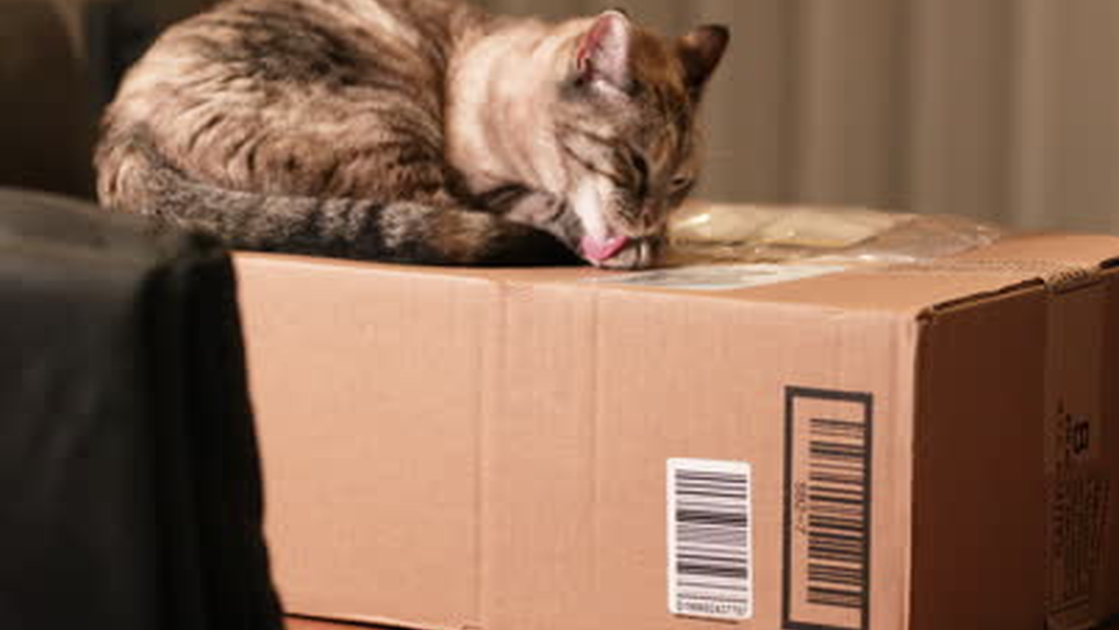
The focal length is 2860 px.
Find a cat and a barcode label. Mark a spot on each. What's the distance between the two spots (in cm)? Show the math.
Cat: pixel (412, 131), depth: about 162.4 cm
Barcode label: pixel (709, 539), depth: about 138.8 cm
Gap in the image plane: about 26.6 cm
Depth gap = 162.4 - 138.8 = 23.6 cm
Straight-line distance = sqrt(gap in the image plane^2 + depth gap^2) = sqrt(26.6^2 + 23.6^2) = 35.6 cm
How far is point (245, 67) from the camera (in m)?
1.63
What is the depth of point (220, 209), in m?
1.54
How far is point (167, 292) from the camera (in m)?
0.90
